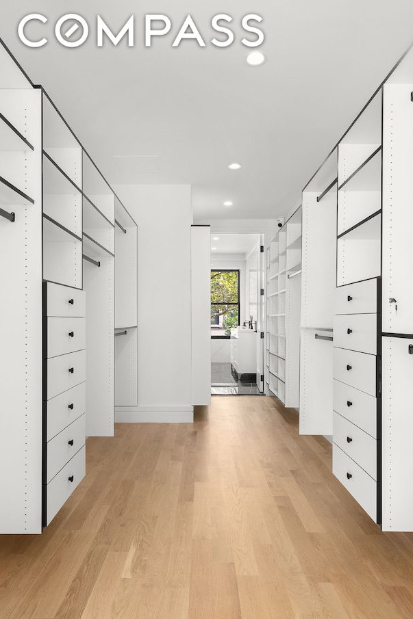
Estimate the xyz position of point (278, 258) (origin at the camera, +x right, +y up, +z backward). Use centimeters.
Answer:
(91, 65, -579)

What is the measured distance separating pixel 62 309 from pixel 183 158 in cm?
249

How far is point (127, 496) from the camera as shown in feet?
9.07

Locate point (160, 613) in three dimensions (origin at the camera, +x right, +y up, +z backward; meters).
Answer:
(-0.17, -1.10, -1.63)

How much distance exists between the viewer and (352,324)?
243 cm

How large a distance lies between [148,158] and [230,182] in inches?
42.9

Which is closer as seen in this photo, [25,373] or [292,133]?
[25,373]

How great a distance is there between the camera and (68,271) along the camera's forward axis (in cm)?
269

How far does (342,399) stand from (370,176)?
1.27m

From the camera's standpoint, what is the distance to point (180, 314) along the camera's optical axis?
503 centimetres

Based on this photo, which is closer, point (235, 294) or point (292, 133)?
point (292, 133)

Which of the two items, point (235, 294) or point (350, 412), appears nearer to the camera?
point (350, 412)

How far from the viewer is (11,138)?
1954mm

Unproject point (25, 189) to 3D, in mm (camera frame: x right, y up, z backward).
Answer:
(-830, 553, -2091)

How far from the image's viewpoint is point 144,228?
16.6 ft

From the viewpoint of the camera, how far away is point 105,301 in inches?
155

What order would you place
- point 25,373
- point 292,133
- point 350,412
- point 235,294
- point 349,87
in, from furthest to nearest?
point 235,294
point 292,133
point 349,87
point 350,412
point 25,373

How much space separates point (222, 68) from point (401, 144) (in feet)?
4.15

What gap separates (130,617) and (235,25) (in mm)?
2696

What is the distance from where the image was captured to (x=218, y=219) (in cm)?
672

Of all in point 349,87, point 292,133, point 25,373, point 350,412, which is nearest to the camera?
point 25,373

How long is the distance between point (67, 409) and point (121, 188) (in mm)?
3351

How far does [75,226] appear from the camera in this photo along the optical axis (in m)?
2.66
